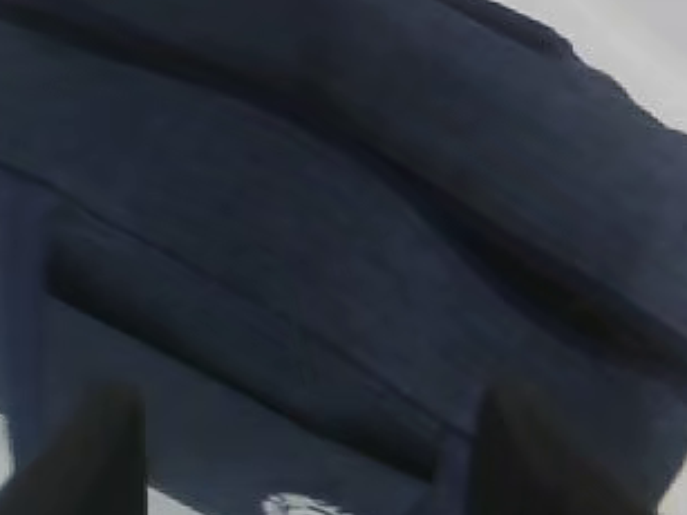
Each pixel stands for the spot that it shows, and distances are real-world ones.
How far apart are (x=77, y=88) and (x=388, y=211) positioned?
0.268 feet

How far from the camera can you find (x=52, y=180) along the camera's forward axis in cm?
24.6

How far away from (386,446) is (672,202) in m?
0.10

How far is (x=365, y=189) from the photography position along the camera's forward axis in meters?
0.27

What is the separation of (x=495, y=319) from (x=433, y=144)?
4.7 centimetres

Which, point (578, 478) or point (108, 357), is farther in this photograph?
point (108, 357)

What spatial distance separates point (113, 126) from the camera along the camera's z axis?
257 mm

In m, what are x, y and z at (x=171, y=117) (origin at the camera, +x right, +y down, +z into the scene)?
(-0.041, -0.034, 0.262)

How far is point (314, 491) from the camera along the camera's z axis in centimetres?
32.3

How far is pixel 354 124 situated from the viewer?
0.28 meters

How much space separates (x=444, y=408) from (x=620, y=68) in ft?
1.02

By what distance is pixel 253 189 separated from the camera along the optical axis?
256 millimetres

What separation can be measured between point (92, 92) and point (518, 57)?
11.4cm

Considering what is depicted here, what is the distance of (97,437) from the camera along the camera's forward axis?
0.10 m

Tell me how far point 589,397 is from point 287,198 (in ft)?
0.28

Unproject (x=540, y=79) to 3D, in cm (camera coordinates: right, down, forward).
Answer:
(5.3, -4.8, 29.4)

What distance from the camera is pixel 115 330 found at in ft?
0.94

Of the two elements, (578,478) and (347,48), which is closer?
(578,478)

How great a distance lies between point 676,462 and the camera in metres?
0.28

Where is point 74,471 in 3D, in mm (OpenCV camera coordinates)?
(-23, 19, 97)
